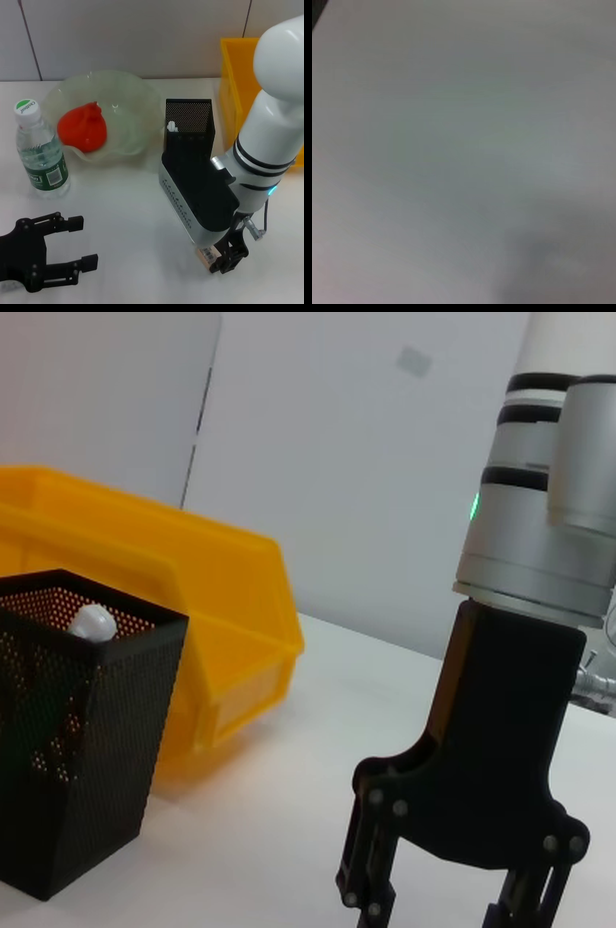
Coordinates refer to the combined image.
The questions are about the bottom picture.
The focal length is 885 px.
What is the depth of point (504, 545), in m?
0.288
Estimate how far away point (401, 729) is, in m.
0.639
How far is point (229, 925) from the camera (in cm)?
36.7
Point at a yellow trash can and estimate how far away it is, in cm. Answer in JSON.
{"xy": [123, 570], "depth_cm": 44.2}
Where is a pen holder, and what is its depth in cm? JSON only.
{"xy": [56, 725], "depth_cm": 33.8}
